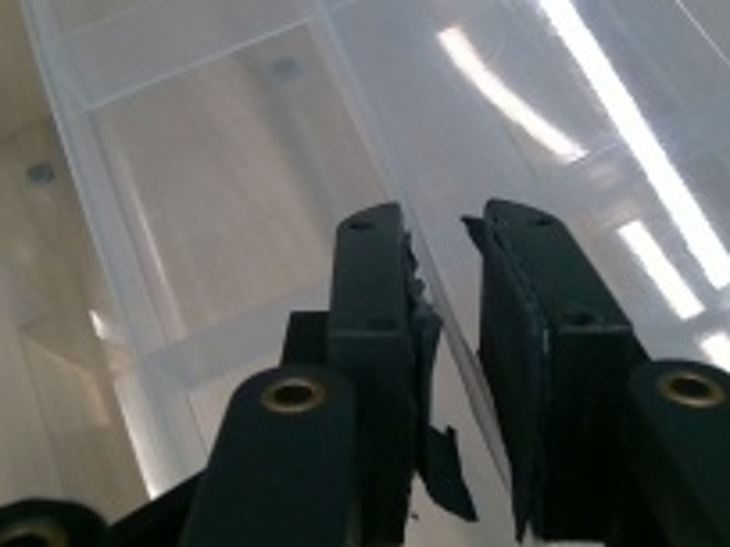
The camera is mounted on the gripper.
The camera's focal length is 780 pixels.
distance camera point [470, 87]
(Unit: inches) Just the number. 12.9
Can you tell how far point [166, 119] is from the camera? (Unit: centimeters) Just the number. 35.0
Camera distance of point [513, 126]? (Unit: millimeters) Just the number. 321
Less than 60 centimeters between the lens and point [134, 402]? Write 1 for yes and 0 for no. 1
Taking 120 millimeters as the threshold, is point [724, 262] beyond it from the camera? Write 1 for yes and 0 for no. 1
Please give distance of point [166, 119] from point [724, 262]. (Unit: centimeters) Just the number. 24.3
